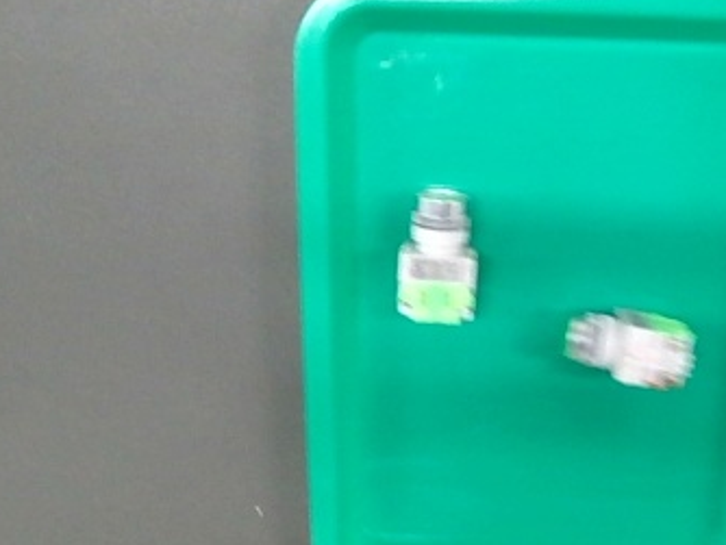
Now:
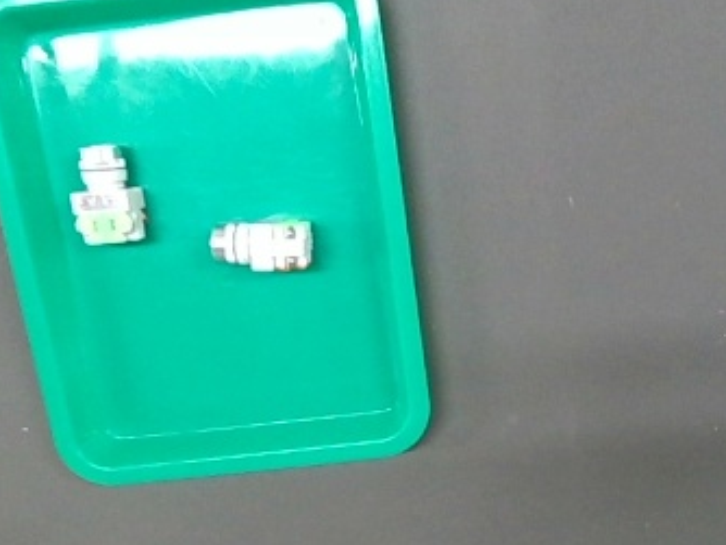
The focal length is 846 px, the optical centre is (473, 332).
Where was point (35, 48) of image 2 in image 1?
[377, 52]
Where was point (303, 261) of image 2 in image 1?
[680, 379]
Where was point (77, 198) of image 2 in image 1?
[406, 260]
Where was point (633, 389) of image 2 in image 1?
out of view
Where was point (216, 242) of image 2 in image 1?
[575, 337]
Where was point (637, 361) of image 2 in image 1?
out of view
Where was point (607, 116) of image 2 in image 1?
out of view
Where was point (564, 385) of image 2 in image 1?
out of view
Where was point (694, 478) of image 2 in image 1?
out of view
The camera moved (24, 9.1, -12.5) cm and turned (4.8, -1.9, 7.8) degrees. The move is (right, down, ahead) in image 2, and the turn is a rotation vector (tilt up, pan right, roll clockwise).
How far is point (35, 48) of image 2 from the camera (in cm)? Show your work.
Match in image 1: (377, 52)
Lens distortion: small
Corrected for the turn = (377, 52) rotated by (-4.8, 1.9, -7.8) degrees = (376, 143)
Parallax in x = 376 - 35 = 341 px
Pixels from centre = 376 - 473 = -97 px
Depth = (focal length × move right - pixels from centre × move ahead) / parallax = (846 × 24 - (-97) × (-12.5)) / 341 = (20304 - 1212.5) / 341 = 19091.5 / 341 = 56.0 cm
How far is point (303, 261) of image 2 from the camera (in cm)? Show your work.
Match in image 1: (680, 379)
Lens distortion: small
Corrected for the turn = (680, 379) rotated by (-4.8, 1.9, -7.8) degrees = (721, 420)
Parallax in x = 721 - 303 = 418 px
Pixels from centre = 721 - 473 = 248 px
Depth = (focal length × move right - pixels from centre × move ahead) / parallax = (846 × 24 - 248 × (-12.5)) / 418 = (20304 - (-3100)) / 418 = 23404 / 418 = 56.0 cm
